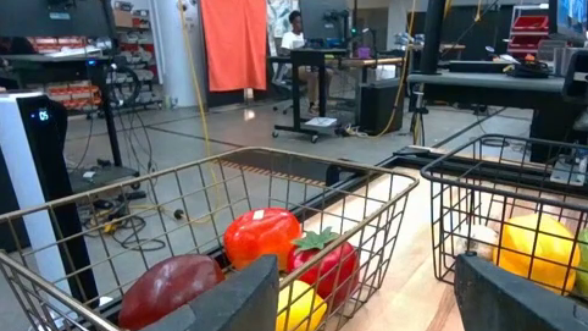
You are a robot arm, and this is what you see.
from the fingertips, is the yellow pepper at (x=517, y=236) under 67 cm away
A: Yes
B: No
A
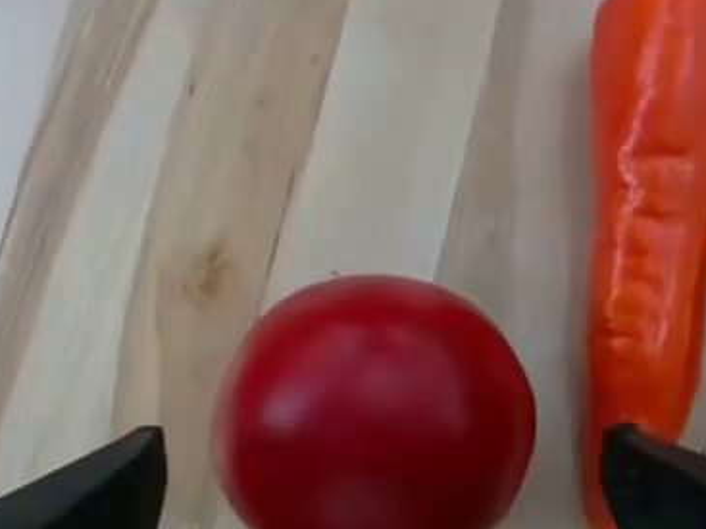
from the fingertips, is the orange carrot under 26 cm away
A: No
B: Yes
B
